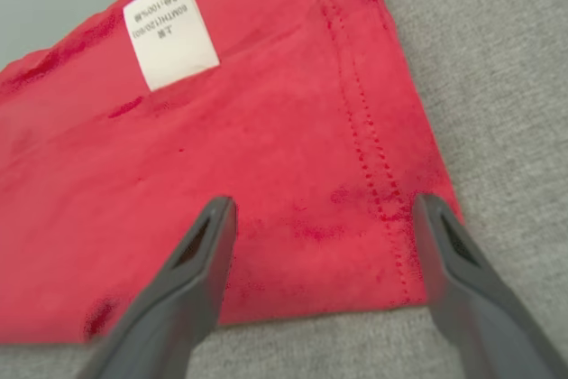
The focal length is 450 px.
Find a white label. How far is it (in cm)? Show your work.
Pixel: (172, 32)
Edge pixels: (132, 44), (201, 17)
Size in the image = sqrt((201 - 132)**2 + (44 - 17)**2) = 74 px
True size ~ 2.7 cm
Depth = focal length * true size / size in the image = 450 * 2.7 / 74 = 16.4 cm
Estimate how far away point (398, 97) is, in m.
0.117
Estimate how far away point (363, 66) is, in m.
0.126
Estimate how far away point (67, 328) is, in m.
0.134
